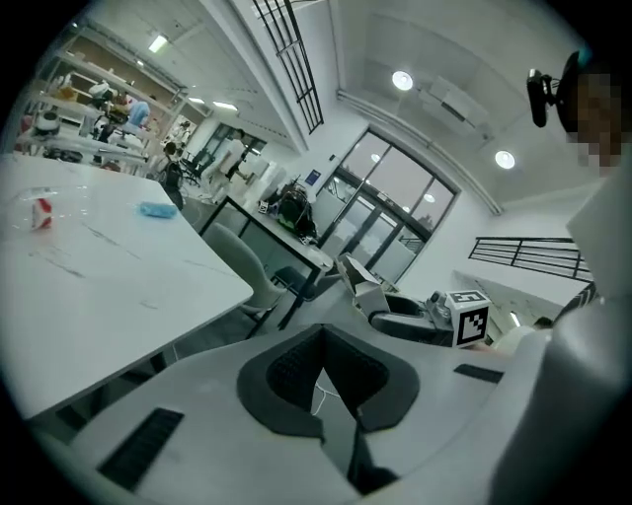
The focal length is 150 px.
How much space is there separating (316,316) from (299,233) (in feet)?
3.752

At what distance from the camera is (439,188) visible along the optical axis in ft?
12.205

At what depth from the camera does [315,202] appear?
435.1cm

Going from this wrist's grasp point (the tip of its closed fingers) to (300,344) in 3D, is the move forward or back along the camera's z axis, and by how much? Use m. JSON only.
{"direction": "back", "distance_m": 0.028}

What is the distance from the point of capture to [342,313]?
240.0 centimetres

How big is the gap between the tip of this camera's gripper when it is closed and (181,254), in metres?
0.368

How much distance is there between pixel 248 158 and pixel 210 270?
16.086ft

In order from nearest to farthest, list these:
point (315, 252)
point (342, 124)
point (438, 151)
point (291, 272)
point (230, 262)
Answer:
point (230, 262)
point (315, 252)
point (291, 272)
point (438, 151)
point (342, 124)

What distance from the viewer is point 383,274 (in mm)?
4232

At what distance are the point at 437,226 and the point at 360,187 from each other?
2.599 metres

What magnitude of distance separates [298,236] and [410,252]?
13.101 ft

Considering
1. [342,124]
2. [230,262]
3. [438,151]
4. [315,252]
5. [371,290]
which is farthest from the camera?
[342,124]

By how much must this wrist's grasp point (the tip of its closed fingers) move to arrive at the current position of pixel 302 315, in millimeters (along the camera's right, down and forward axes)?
(-201, 687, 1572)

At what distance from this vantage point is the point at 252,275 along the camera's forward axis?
1.642 ft

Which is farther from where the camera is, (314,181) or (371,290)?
(314,181)

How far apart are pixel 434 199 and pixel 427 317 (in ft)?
17.073

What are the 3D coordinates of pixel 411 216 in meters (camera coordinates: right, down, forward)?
(2.713, -1.064, 3.954)

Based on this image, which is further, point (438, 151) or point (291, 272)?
point (438, 151)

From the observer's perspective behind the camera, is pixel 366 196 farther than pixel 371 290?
Yes

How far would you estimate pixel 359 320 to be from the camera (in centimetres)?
259.4

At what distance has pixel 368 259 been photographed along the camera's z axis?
14.013 feet

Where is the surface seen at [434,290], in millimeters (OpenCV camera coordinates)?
(3298, 1096, 3627)

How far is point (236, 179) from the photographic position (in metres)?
3.894

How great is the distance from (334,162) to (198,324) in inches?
182.69

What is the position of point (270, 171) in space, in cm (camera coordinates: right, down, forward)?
(-138.5, -230.7, 382.2)

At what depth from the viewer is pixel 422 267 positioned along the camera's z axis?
3696mm

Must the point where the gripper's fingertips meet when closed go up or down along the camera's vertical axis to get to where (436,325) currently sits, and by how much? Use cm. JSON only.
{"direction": "down", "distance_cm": 5.1}
